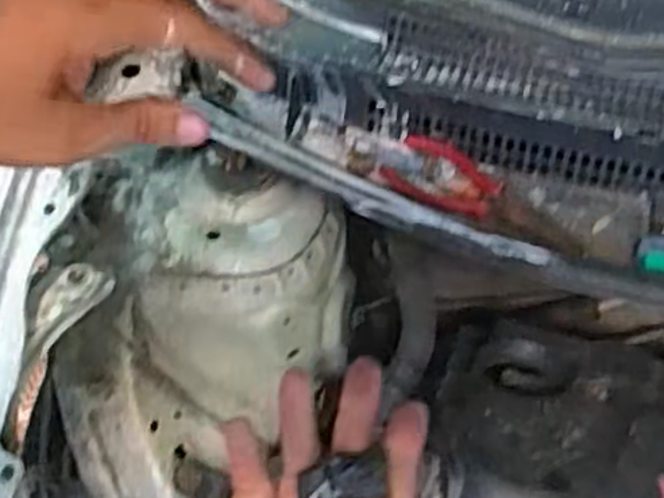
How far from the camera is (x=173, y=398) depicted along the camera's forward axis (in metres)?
0.744

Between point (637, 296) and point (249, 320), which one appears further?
point (249, 320)

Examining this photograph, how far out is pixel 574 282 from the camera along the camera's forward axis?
1.783 ft

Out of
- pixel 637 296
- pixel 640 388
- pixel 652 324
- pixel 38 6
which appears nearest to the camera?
pixel 38 6

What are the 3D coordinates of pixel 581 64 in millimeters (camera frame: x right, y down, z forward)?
(182, -134, 631)

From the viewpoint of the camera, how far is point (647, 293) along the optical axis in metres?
0.531

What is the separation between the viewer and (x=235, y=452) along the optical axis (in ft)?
1.302

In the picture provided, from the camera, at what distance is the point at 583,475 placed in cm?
58.5

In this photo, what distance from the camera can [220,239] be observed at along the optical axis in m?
0.699

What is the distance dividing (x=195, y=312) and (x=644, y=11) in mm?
417

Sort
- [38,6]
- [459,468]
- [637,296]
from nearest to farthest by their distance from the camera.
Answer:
[38,6], [637,296], [459,468]

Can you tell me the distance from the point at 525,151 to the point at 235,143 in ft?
0.685

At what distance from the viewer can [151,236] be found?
0.706 metres

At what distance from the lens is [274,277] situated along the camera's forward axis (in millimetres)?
699

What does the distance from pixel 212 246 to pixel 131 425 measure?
6.55 inches

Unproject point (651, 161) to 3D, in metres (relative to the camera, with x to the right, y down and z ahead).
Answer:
(0.216, -0.059, 0.578)

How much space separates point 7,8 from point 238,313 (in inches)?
14.78

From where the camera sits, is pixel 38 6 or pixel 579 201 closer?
pixel 38 6

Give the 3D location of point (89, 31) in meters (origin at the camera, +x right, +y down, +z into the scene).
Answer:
(-0.101, -0.090, 0.373)

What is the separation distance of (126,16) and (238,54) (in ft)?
0.164

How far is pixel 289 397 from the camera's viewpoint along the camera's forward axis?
0.405 m

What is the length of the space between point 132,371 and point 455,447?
11.07 inches

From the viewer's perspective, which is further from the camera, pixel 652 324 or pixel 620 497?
pixel 652 324
